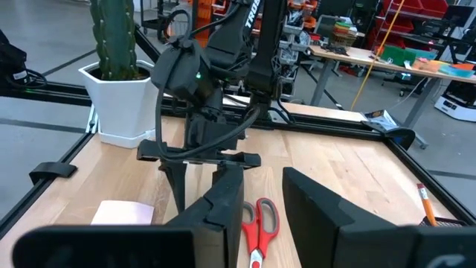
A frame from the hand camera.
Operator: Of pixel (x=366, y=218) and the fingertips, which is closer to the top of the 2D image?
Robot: The fingertips.
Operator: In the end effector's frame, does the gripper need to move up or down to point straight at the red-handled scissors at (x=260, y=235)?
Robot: Down.
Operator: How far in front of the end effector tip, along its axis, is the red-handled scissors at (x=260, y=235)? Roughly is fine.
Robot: 18 cm.
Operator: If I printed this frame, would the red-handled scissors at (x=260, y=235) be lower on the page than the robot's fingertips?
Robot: Yes.
